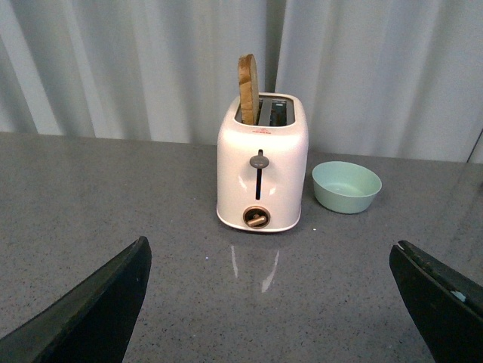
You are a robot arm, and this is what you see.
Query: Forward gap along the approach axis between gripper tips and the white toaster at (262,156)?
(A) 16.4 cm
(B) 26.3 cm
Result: B
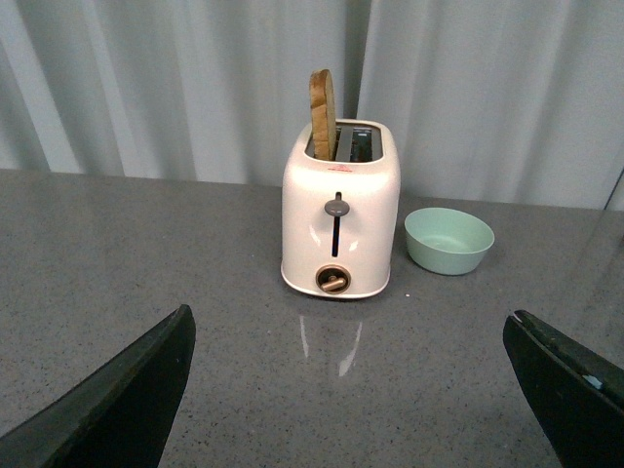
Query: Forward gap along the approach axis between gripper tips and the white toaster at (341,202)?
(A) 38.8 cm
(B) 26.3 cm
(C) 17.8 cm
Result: B
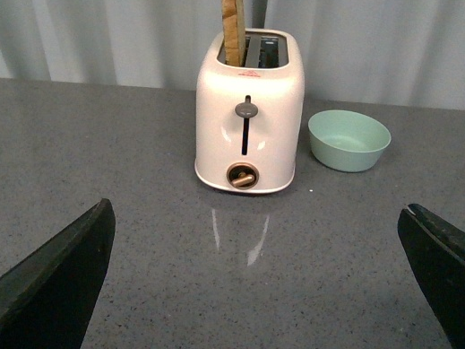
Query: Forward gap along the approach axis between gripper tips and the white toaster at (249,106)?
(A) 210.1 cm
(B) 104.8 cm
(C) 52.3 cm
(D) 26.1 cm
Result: D
